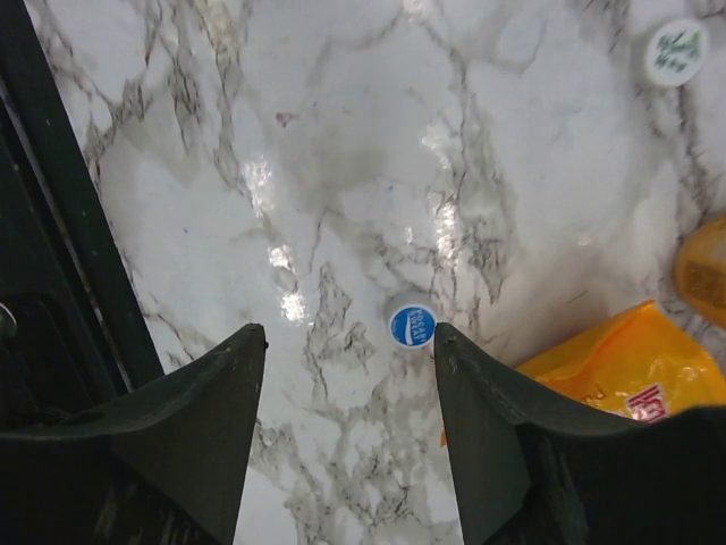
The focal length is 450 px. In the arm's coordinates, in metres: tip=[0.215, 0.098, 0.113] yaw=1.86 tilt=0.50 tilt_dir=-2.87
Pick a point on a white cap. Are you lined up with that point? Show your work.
White cap: at (677, 53)
Spot straight below the gripper: (352, 241)
Gap right in the image ≈ 0.153 m
Gap up in the image ≈ 0.092 m
Image right, in the arm's axes = (cos(yaw), sin(yaw)) = (cos(1.86), sin(1.86)) = (-0.285, 0.958)
Image up, in the arm's axes = (-sin(yaw), cos(yaw)) = (-0.958, -0.285)
Move = gap right * image right + gap up * image up = 0.153 * (-0.285, 0.958) + 0.092 * (-0.958, -0.285) = (-0.132, 0.120) m
Goal = tip + move = (0.215, 0.098) + (-0.132, 0.120) = (0.083, 0.218) m
Length of the move = sqrt((-0.132)^2 + 0.120^2) = 0.178 m
Lined up (within 0.02 m)? 0.178 >= 0.02, so no
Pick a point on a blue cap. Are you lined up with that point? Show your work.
Blue cap: at (411, 325)
Spot straight below the gripper: (352, 241)
Gap right in the image ≈ 0.033 m
Gap up in the image ≈ -0.044 m
Image right, in the arm's axes = (cos(yaw), sin(yaw)) = (cos(1.86), sin(1.86)) = (-0.285, 0.958)
Image up, in the arm's axes = (-sin(yaw), cos(yaw)) = (-0.958, -0.285)
Move = gap right * image right + gap up * image up = 0.033 * (-0.285, 0.958) + (-0.044) * (-0.958, -0.285) = (0.033, 0.044) m
Goal = tip + move = (0.215, 0.098) + (0.033, 0.044) = (0.248, 0.142) m
Length of the move = sqrt(0.033^2 + 0.044^2) = 0.055 m
Lined up (within 0.02 m)? 0.055 >= 0.02, so no
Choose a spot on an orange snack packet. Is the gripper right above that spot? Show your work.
Orange snack packet: at (613, 363)
Spot straight below the gripper: (352, 241)
Gap right in the image ≈ 0.122 m
Gap up in the image ≈ -0.043 m
Image right, in the arm's axes = (cos(yaw), sin(yaw)) = (cos(1.86), sin(1.86)) = (-0.285, 0.958)
Image up, in the arm's axes = (-sin(yaw), cos(yaw)) = (-0.958, -0.285)
Move = gap right * image right + gap up * image up = 0.122 * (-0.285, 0.958) + (-0.043) * (-0.958, -0.285) = (0.006, 0.129) m
Goal = tip + move = (0.215, 0.098) + (0.006, 0.129) = (0.221, 0.227) m
Length of the move = sqrt(0.006^2 + 0.129^2) = 0.129 m
Lined up (within 0.02 m)? 0.129 >= 0.02, so no
